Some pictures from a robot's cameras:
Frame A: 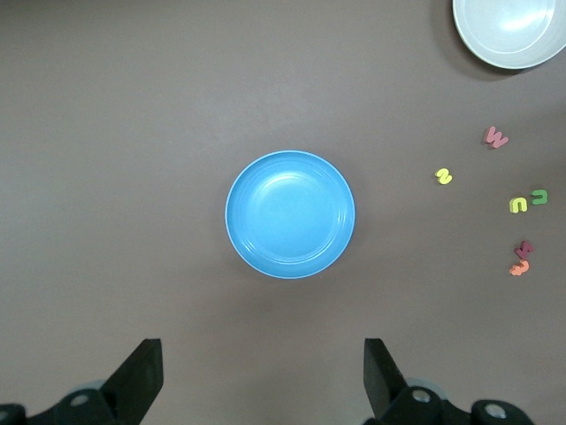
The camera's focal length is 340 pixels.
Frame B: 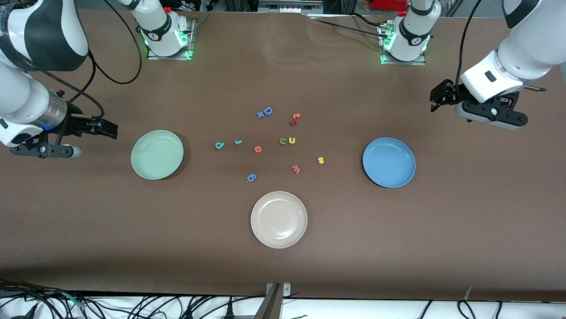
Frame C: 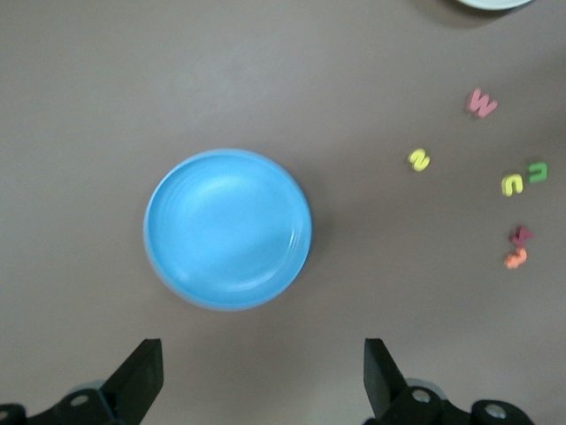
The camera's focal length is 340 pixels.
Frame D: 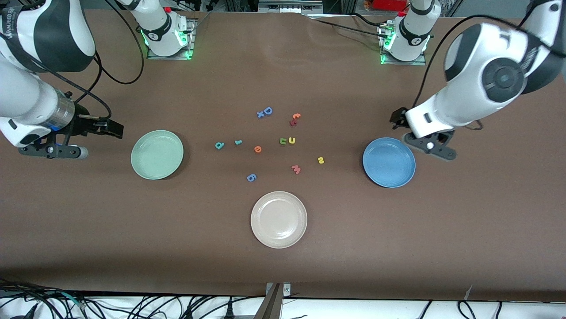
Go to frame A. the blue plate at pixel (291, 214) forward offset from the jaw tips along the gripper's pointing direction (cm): 38.0
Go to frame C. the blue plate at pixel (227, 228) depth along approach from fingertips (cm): 26.7
